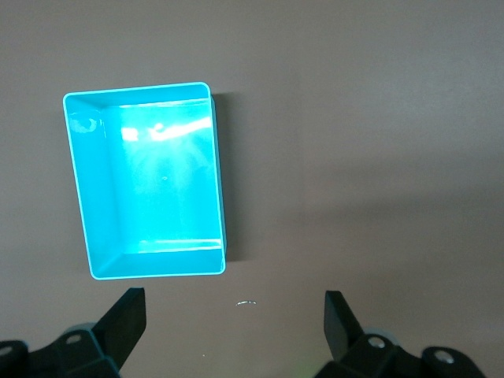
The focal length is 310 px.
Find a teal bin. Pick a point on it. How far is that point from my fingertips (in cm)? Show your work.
Where the fingertips would meet: at (235, 307), depth ≈ 16.4 cm
Teal bin: at (144, 149), depth ≈ 59.4 cm
Ahead = object depth − fingertip depth = 59.4 − 16.4 = 43.0 cm
Right of the fingertips ≈ -20.4 cm
Down from the fingertips ≈ -14.6 cm
Straight-line distance = √(ahead² + right² + down²) = √(43.0² + (-20.4)² + (-14.6)²) = 49.8 cm
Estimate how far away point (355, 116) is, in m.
0.573
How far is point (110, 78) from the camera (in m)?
0.569
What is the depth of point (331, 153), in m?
0.587
